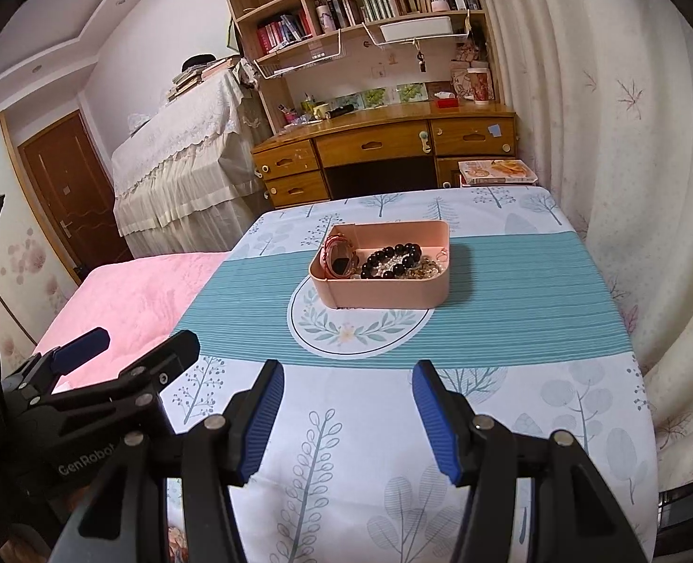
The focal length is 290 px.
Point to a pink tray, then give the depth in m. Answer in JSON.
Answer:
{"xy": [385, 291], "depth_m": 0.332}

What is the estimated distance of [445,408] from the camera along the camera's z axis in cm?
8.4

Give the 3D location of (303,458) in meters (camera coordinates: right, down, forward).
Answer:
(-0.041, 0.166, 0.233)

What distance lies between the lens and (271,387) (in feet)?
0.338

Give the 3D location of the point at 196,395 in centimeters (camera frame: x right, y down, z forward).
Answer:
(-19.8, 14.8, 32.2)

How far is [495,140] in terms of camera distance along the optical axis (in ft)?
2.984

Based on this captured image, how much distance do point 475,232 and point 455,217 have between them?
5.9cm

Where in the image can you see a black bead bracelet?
(392, 256)

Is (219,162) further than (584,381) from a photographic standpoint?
Yes

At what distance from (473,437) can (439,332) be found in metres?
0.241

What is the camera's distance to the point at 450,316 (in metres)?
0.316

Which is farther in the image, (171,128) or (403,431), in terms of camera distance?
(171,128)

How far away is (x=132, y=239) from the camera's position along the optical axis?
1.893m

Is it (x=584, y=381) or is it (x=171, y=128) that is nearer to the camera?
(x=584, y=381)

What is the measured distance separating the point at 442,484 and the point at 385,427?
0.077m

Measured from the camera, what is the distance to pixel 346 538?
16.5 centimetres

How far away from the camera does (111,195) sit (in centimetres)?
238.6

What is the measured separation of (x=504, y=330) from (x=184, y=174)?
1655 millimetres

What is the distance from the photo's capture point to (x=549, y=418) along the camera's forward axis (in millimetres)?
191
